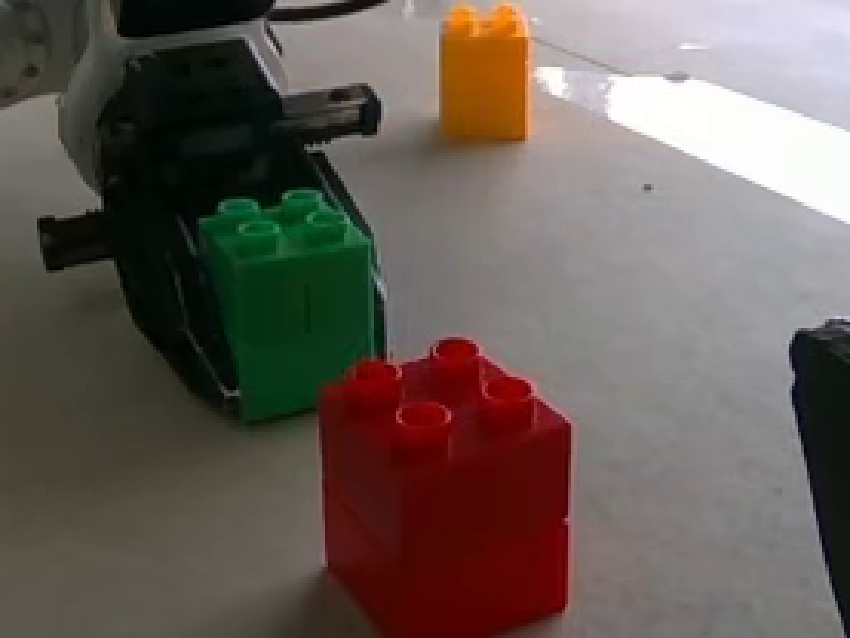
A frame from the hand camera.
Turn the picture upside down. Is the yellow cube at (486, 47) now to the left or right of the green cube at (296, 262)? left
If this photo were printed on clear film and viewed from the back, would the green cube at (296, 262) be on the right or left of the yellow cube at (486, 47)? right
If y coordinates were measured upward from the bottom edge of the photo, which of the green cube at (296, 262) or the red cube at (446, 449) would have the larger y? the green cube
